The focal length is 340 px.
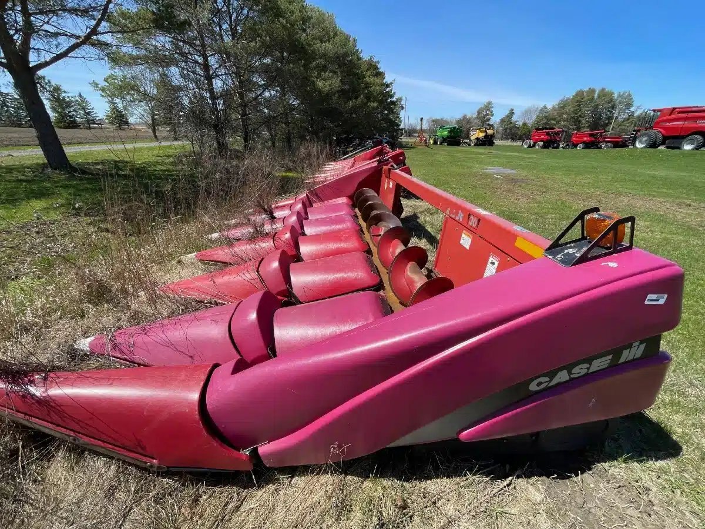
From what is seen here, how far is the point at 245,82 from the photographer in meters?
13.2

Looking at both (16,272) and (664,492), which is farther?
(16,272)

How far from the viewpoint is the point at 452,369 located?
1164 mm

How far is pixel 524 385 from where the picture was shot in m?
1.23

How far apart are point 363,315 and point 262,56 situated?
15320 mm

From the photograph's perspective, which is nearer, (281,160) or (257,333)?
(257,333)

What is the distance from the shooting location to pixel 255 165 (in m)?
6.38

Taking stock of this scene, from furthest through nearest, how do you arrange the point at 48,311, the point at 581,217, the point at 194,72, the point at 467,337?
the point at 194,72
the point at 48,311
the point at 581,217
the point at 467,337

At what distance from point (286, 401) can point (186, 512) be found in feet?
2.02

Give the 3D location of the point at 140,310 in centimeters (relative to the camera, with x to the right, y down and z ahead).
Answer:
(-151, 33, 242)

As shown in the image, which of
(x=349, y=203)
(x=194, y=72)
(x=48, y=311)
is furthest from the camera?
(x=194, y=72)

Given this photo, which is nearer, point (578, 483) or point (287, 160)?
point (578, 483)

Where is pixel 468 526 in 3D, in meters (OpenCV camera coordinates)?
(0.45, 1.01, 1.32)

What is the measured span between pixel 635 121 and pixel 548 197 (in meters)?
80.4

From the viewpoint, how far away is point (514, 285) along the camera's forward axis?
47.8 inches

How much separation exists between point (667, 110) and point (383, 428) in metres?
32.2

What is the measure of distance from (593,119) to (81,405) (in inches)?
3298

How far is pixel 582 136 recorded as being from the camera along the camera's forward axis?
32.9 metres

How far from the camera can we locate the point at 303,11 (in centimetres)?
1636

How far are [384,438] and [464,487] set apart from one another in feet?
1.56

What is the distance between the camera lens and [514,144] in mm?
49625

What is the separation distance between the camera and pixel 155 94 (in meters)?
10.2

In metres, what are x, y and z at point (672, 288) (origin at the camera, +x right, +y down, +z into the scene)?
(1.08, 0.08, 1.15)
